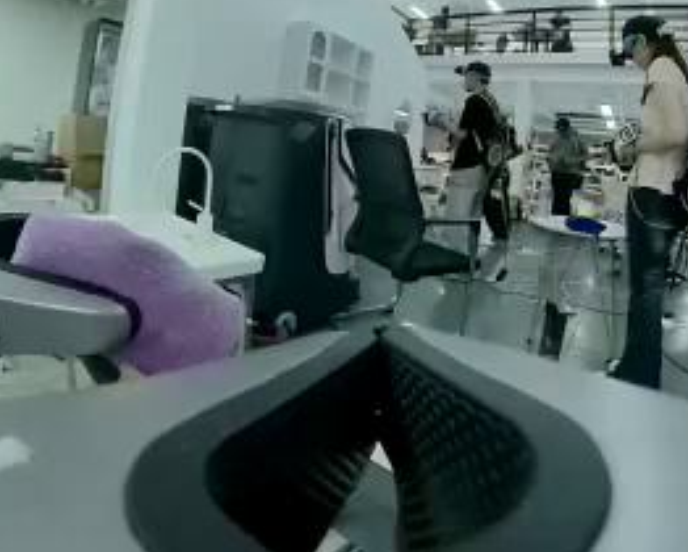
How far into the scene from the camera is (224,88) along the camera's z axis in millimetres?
2510

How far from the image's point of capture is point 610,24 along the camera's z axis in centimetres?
432.3

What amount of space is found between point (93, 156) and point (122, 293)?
9.230 ft

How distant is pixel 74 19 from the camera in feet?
11.116

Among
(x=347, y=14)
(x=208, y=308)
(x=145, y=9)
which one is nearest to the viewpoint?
(x=208, y=308)

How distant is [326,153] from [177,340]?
168.9cm

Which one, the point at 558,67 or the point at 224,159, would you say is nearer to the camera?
the point at 224,159

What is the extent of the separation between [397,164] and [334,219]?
517 mm

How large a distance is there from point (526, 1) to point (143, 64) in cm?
863.4

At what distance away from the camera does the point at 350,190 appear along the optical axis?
195.2cm

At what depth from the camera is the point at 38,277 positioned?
0.170 m

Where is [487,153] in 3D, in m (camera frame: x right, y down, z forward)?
(0.995, -0.805, 2.546)

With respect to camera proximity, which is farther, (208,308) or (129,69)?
(129,69)

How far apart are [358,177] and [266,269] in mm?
596

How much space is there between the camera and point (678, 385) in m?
1.558

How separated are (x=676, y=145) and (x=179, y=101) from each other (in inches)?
81.36

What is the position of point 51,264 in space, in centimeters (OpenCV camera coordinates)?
(-13.6, 0.3, 17.0)

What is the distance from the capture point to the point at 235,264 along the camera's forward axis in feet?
4.321

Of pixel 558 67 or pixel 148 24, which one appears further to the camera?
pixel 558 67

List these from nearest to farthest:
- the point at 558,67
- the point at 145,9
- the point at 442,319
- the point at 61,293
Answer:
the point at 61,293 < the point at 145,9 < the point at 442,319 < the point at 558,67

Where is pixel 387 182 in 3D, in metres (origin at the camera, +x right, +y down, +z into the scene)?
(0.180, -0.385, 1.638)

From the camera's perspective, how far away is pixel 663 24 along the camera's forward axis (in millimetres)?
1055

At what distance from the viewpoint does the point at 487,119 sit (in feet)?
7.996
